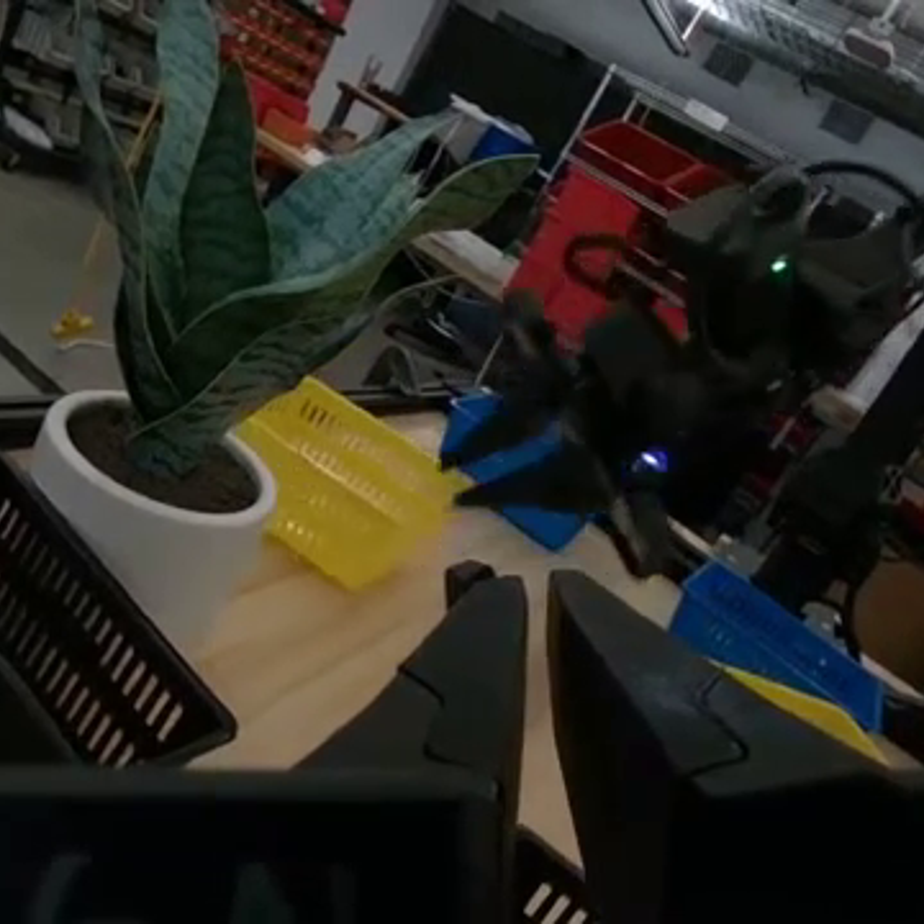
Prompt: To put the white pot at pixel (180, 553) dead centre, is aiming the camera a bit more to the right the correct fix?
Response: No.

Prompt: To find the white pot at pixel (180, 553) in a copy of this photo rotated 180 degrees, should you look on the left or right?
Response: Right.

